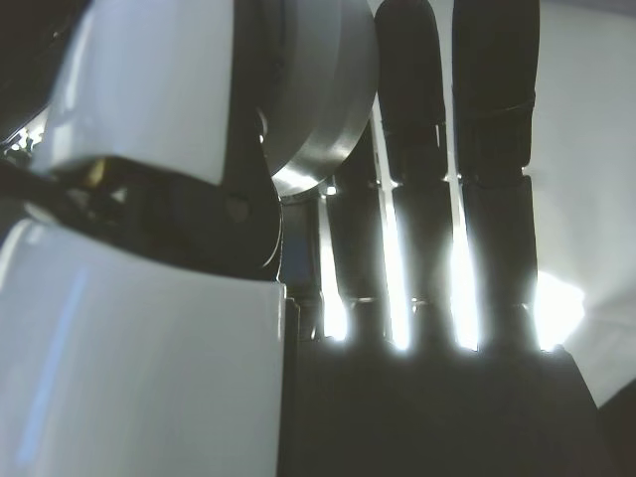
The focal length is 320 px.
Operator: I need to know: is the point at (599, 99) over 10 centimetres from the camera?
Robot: yes
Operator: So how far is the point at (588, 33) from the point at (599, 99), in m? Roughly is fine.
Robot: 0.05 metres
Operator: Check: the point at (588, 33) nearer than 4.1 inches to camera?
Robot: no
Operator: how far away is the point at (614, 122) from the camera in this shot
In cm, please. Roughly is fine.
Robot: 24 centimetres
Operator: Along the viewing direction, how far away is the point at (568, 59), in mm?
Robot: 247 millimetres
